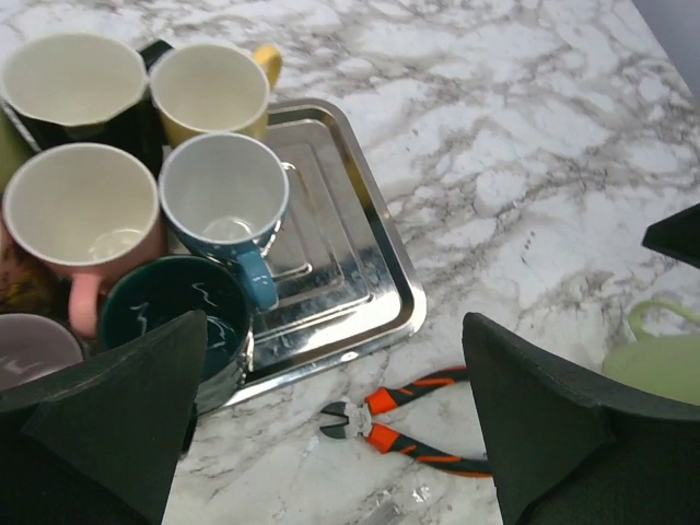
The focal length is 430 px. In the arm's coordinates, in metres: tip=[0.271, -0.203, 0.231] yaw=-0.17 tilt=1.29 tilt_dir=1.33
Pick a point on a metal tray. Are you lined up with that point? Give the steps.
Metal tray: at (351, 292)
Going straight down, the gripper lands at: (281, 395)
Gap right in the picture ≈ 0.057 m
Gap up in the picture ≈ 0.089 m
Picture right, in the arm's axes = (cos(yaw), sin(yaw)) = (cos(-0.17), sin(-0.17)) = (0.986, -0.169)
Picture up, in the arm's axes = (-sin(yaw), cos(yaw)) = (0.169, 0.986)
Move = gap right × picture right + gap up × picture up = 0.057 × (0.986, -0.169) + 0.089 × (0.169, 0.986) = (0.071, 0.078) m
New position = tip + move = (0.271, -0.203) + (0.071, 0.078) = (0.342, -0.125) m
Length of the move = √(0.071² + 0.078²) = 0.105 m
Lined up (within 0.02 m)? 0.105 ≥ 0.02, so no
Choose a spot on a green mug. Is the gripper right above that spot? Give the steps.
Green mug: at (657, 365)
Going straight down, the gripper lands at: (281, 395)
Gap right in the picture ≈ 0.313 m
Gap up in the picture ≈ 0.023 m
Picture right, in the arm's axes = (cos(yaw), sin(yaw)) = (cos(-0.17), sin(-0.17)) = (0.986, -0.169)
Picture up, in the arm's axes = (-sin(yaw), cos(yaw)) = (0.169, 0.986)
Move = gap right × picture right + gap up × picture up = 0.313 × (0.986, -0.169) + 0.023 × (0.169, 0.986) = (0.313, -0.030) m
New position = tip + move = (0.271, -0.203) + (0.313, -0.030) = (0.584, -0.233) m
Length of the move = √(0.313² + (-0.030)²) = 0.314 m
Lined up (within 0.02 m)? 0.314 ≥ 0.02, so no
